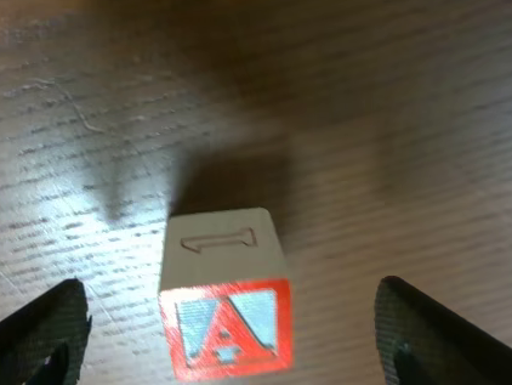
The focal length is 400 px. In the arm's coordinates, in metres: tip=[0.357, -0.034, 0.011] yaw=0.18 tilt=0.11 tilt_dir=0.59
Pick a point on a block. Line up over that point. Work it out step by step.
Block: pixel (225, 293)
Going straight down, the gripper lands at: (224, 309)
Error right in the picture ≈ -0.001 m
Error up in the picture ≈ 0.009 m
Picture right, in the arm's axes = (cos(yaw), sin(yaw)) = (cos(0.18), sin(0.18)) = (0.984, 0.179)
Picture up, in the arm's axes = (-sin(yaw), cos(yaw)) = (-0.179, 0.984)
Move = error right * picture right + error up * picture up = -0.001 * (0.984, 0.179) + 0.009 * (-0.179, 0.984) = (-0.003, 0.009) m
New position = tip + move = (0.357, -0.034) + (-0.003, 0.009) = (0.354, -0.025) m
Distance to move = sqrt((-0.003)^2 + 0.009^2) = 0.009 m
Lined up before the move (within 0.02 m)? 0.009 < 0.02, so yes
